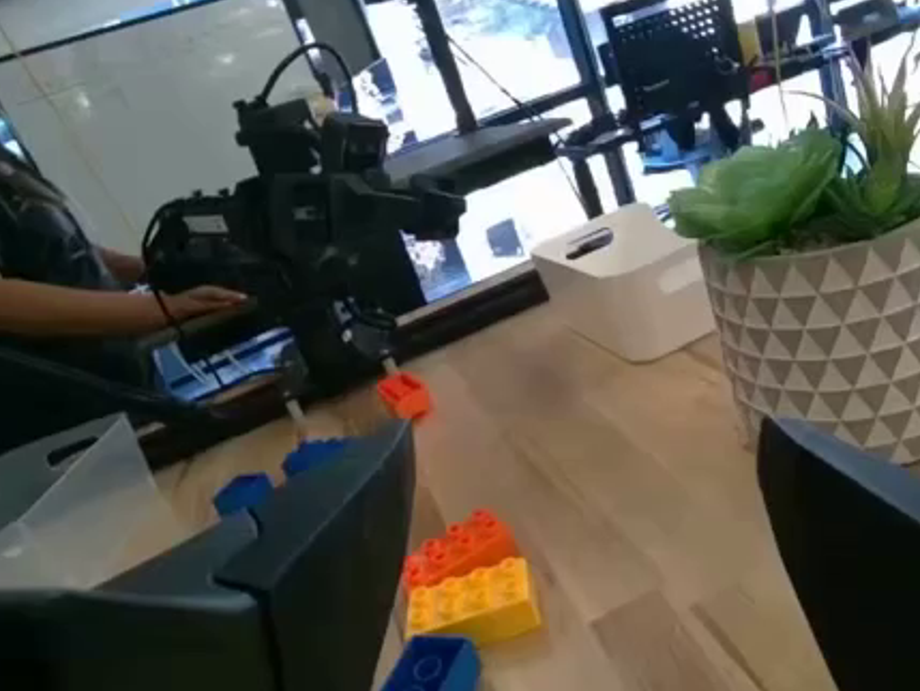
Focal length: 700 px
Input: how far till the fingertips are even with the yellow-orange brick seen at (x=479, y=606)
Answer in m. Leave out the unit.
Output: 0.172
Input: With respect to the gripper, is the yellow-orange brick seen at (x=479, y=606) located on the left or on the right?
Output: left
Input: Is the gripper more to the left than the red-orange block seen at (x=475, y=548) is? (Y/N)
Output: N
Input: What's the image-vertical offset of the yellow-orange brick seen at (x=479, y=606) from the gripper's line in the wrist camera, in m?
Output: down by 0.190
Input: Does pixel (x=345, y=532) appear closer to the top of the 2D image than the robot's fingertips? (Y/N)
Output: N
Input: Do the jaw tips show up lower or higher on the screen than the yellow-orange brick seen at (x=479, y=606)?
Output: higher
